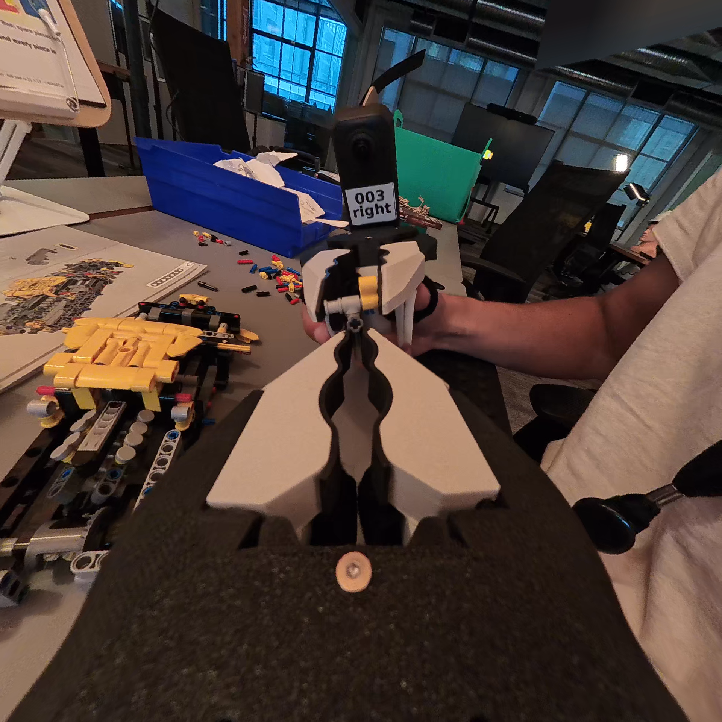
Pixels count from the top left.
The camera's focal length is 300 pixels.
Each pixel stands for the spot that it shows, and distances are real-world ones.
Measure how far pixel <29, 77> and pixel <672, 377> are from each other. Best guess: 65.5 cm.
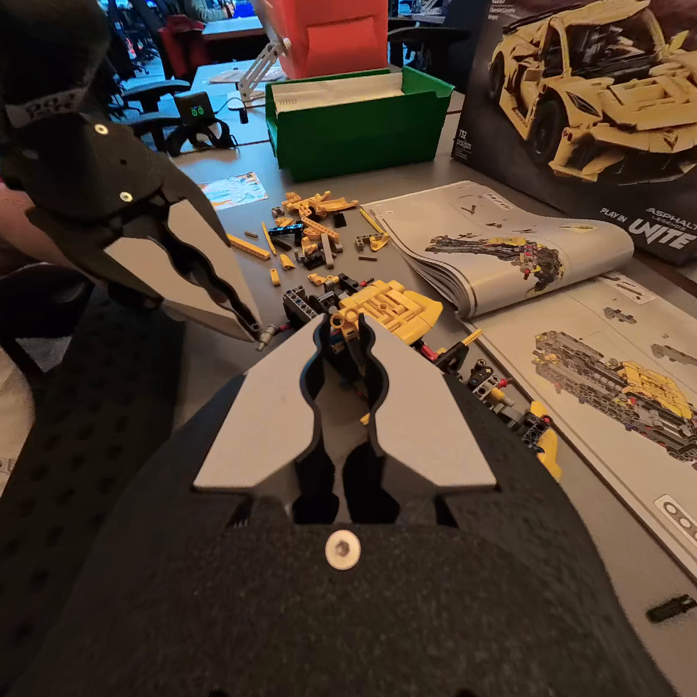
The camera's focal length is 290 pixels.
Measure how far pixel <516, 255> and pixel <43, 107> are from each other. Best guess: 34.5 cm.
